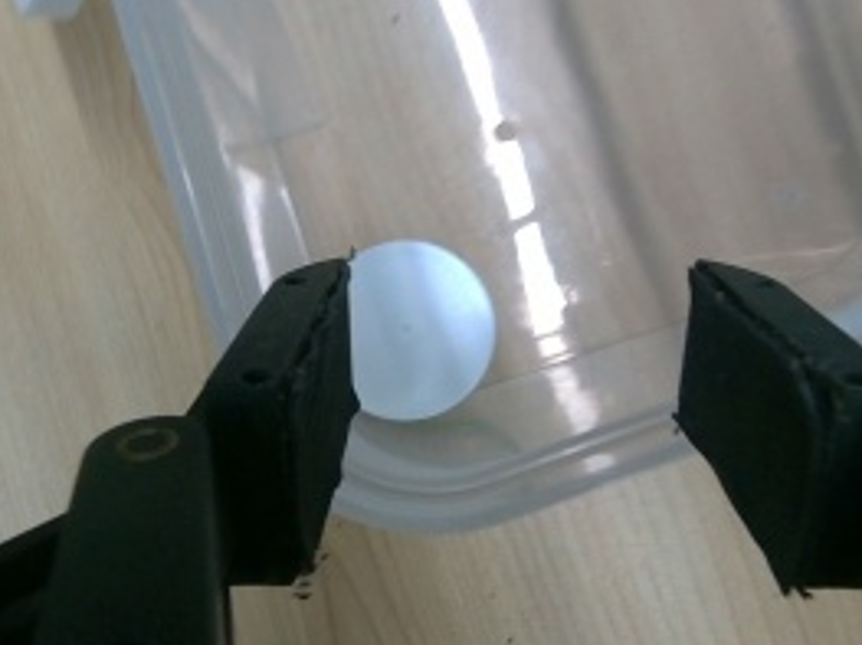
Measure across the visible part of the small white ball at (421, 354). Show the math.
Physical size ≈ 5.0 cm
Opposite edges: (421, 243), (421, 417)
Size in the image = 417 − 243 = 174 px
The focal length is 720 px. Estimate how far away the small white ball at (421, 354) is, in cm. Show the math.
Distance = focal length × physical size / size in the image = 720 × 5.0 / 174 = 20.7 cm
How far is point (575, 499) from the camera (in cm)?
21.3
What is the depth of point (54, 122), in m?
0.211
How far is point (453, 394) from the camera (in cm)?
20.8
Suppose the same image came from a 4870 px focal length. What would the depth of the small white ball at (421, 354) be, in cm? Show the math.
Distance = focal length × physical size / size in the image = 4870 × 5.0 / 174 = 139.9 cm
